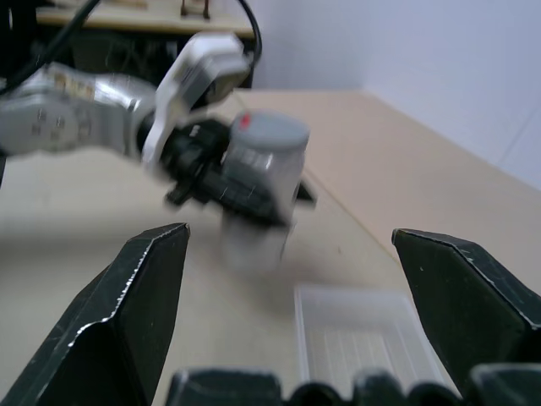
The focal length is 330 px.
[request] The surface at (374, 87) or the surface at (445, 271): which one is nearer the camera?
A) the surface at (445, 271)
B) the surface at (374, 87)
[reply] A
[request] Which one is closer to the lens, the surface at (109, 304) or the surface at (392, 368), in this image?
A) the surface at (392, 368)
B) the surface at (109, 304)
[reply] B
[request] Estimate how far the surface at (332, 211) lies from the surface at (109, 304) in the physical scene.
A) 40 cm
B) 67 cm
[reply] A
[request] distance from camera to the surface at (332, 211)?
A) 45 cm
B) 14 cm
C) 80 cm
D) 25 cm
[reply] A
[request] Check which of the surface at (488, 150) and the surface at (260, 324) is farther from the camera.
A) the surface at (488, 150)
B) the surface at (260, 324)
[reply] A
[request] Estimate the distance that separates the surface at (260, 324) and the surface at (488, 150).
A) 115 cm
B) 59 cm
[reply] B
